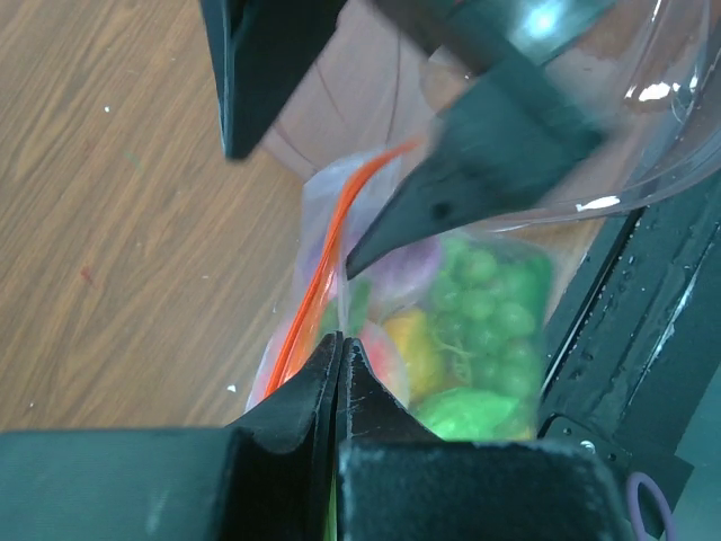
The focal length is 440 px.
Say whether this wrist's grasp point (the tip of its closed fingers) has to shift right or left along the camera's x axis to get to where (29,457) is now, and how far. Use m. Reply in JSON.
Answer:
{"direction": "left", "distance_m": 0.017}

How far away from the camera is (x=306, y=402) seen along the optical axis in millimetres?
89

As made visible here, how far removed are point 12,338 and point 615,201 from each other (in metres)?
0.598

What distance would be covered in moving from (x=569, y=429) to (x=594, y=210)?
0.195 metres

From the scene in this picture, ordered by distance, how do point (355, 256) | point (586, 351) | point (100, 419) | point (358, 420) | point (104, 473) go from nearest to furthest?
point (104, 473) < point (358, 420) < point (355, 256) < point (586, 351) < point (100, 419)

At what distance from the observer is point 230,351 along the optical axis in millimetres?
413

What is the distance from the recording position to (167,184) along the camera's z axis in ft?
1.452

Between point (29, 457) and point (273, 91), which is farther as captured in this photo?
point (273, 91)

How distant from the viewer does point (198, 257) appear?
42.9 cm

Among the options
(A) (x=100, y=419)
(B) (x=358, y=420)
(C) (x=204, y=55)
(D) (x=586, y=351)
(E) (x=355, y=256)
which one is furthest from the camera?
(C) (x=204, y=55)

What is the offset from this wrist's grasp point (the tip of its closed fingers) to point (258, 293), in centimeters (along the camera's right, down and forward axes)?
(-9.6, -0.6, 27.0)

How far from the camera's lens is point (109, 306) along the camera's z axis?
0.431m

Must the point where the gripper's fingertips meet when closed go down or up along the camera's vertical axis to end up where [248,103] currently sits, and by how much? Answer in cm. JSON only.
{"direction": "up", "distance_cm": 8.5}

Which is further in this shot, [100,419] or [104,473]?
[100,419]

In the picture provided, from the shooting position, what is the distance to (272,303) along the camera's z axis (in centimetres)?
41.5

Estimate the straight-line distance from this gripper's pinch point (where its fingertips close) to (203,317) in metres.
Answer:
0.311

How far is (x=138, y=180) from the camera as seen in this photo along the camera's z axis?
1.464ft

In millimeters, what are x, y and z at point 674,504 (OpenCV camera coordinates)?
(250, 188, 355)

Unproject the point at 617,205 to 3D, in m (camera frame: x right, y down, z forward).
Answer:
(0.227, -0.062, 0.396)

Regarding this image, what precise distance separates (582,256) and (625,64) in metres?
0.186

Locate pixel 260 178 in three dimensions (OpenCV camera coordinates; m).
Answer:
(-0.106, -0.094, 0.434)

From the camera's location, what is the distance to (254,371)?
0.409 meters

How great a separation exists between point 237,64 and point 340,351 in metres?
0.093

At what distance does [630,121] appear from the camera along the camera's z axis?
0.403 m

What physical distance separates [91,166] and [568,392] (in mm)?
515

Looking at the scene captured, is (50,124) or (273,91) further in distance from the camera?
(50,124)

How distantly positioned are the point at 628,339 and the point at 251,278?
0.343 m
